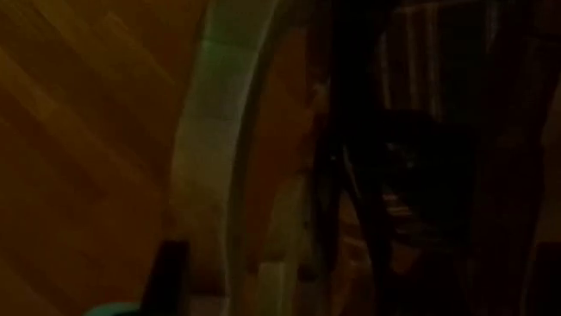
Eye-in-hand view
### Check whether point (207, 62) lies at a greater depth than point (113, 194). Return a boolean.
false

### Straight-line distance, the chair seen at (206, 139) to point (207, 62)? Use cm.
2.6 centimetres

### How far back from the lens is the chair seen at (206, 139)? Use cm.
20.3 centimetres

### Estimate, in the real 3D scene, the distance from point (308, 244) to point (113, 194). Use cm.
83.3 centimetres

